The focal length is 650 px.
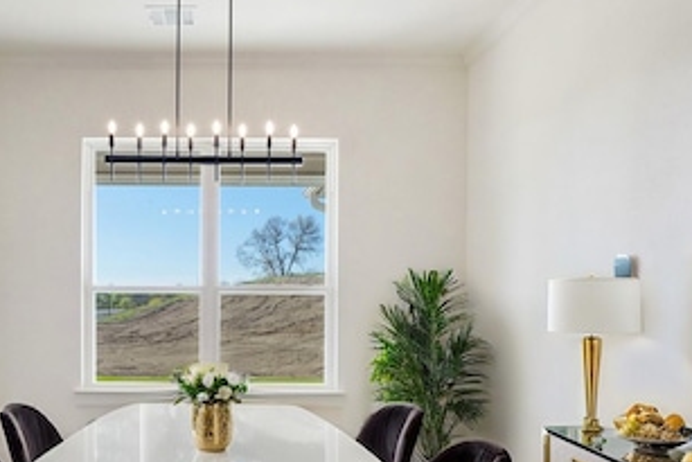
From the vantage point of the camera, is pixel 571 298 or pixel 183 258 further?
pixel 183 258

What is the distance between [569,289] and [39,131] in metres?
3.40

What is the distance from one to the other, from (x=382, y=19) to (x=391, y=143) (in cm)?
90

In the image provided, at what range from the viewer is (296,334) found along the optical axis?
462cm

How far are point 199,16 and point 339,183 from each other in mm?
1454

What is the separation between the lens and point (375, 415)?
310 centimetres

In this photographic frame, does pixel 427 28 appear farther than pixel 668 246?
Yes

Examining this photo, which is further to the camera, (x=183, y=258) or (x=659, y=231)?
(x=183, y=258)

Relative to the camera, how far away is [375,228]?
4.63 meters

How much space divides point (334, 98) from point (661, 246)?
2.43 meters

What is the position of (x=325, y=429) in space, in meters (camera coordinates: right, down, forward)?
(-0.10, 0.85, 2.71)

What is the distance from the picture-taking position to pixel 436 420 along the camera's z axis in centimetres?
412

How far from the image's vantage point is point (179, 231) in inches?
178

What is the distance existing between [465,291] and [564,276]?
1219 millimetres

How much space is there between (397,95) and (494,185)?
0.94 m

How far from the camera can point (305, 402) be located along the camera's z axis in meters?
4.42

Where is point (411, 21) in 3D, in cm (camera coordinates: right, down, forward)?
(34, -123, 416)

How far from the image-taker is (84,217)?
4303 millimetres

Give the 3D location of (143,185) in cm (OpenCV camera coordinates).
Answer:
(-148, -33, 453)

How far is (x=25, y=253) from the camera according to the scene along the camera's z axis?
411 centimetres

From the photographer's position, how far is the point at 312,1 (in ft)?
12.3
